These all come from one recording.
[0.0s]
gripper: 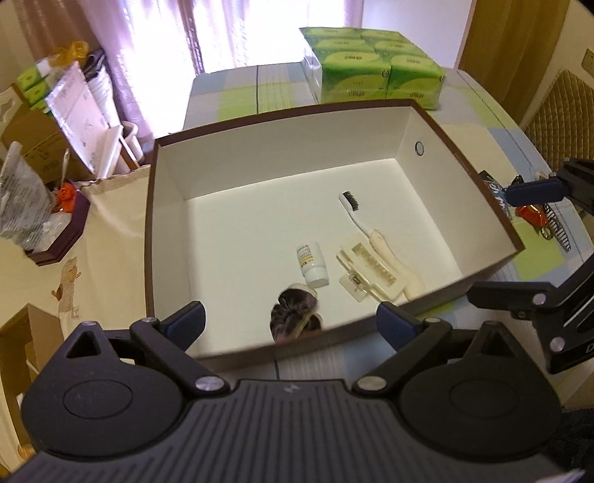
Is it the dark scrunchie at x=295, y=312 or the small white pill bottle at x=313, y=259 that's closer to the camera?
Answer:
The dark scrunchie is in front.
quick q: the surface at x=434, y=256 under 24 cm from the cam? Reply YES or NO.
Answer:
NO
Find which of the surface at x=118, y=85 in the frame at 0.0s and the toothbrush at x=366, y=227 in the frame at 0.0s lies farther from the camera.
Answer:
The surface at x=118, y=85 in the frame at 0.0s, I'd say.
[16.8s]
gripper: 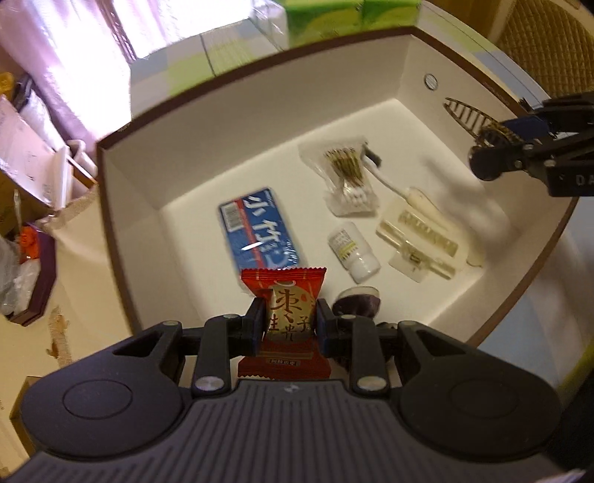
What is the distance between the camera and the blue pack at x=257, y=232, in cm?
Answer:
22.4 cm.
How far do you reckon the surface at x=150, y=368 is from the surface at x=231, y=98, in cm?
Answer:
roughly 21.3 cm
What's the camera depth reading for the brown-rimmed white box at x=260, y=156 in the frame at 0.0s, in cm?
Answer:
Its depth is about 34.7 cm.
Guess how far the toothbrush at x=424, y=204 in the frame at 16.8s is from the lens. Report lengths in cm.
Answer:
Close to 24.3 cm.
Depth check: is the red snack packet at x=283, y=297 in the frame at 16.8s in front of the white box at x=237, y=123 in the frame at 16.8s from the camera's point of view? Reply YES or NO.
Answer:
YES
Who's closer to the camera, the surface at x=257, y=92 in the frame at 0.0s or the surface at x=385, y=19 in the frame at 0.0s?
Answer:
It's the surface at x=257, y=92 in the frame at 0.0s.
